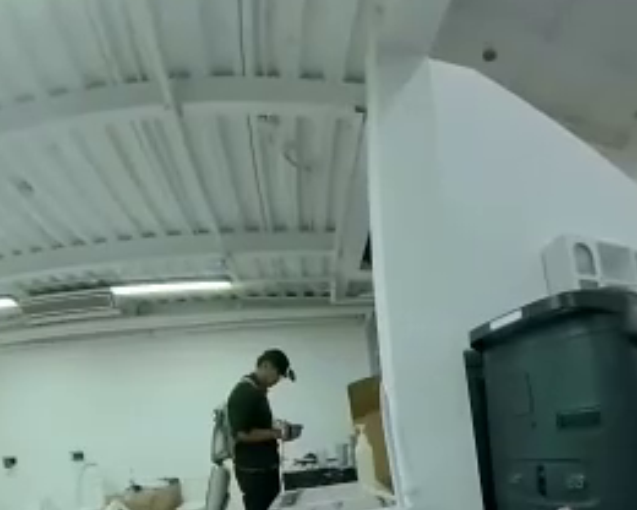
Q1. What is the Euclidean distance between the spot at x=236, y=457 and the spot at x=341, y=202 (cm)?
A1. Roughly 191cm

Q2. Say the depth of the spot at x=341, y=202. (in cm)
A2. Roughly 294cm

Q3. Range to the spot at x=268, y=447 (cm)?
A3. Roughly 232cm

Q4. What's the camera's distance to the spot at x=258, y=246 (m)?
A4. Roughly 3.57m

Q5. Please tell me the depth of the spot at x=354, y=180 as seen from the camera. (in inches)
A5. Roughly 100in

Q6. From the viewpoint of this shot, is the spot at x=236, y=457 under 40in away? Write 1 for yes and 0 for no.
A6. 0

